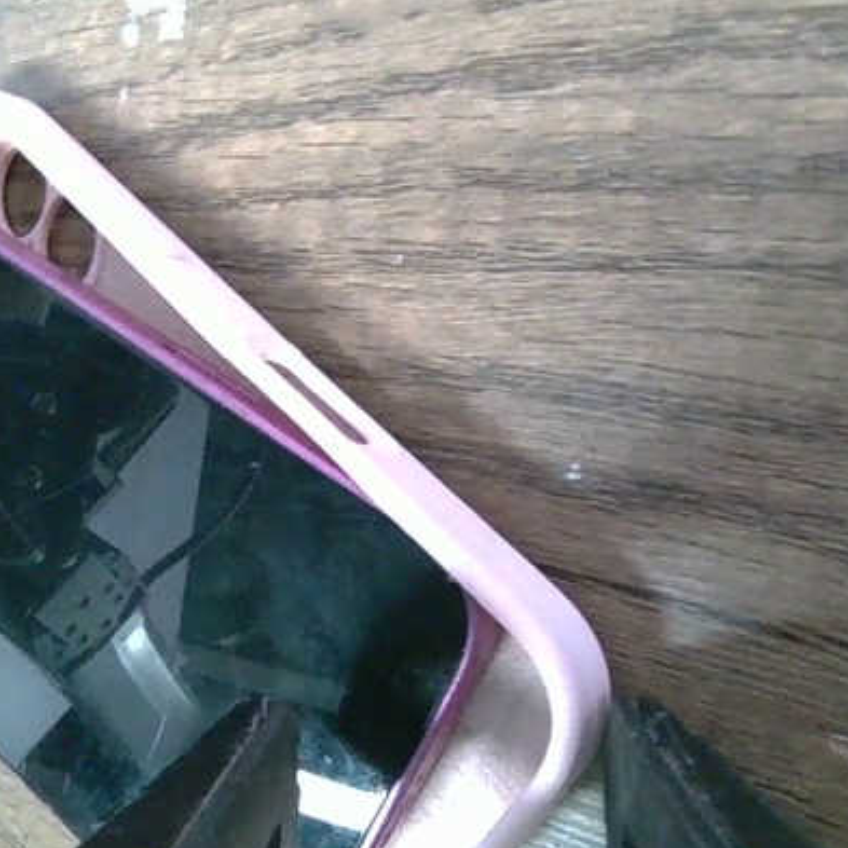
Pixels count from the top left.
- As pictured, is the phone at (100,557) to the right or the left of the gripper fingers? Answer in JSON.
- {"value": "left"}
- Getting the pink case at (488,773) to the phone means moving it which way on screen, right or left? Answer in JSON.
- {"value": "left"}
